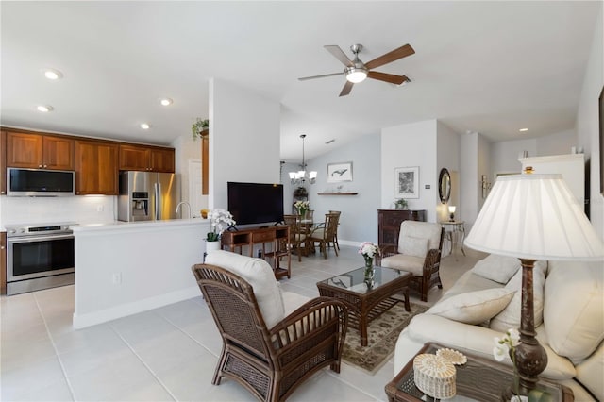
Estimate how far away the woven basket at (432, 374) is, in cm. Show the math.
Opposite edges: (434, 354), (434, 399)
True span ~ 18.1 cm
Span in the image = 399 - 354 = 45 px
Focal length ~ 280 px
Distance from the camera = focal length * true span / span in the image = 280 * 18.1 / 45 = 112.6 cm
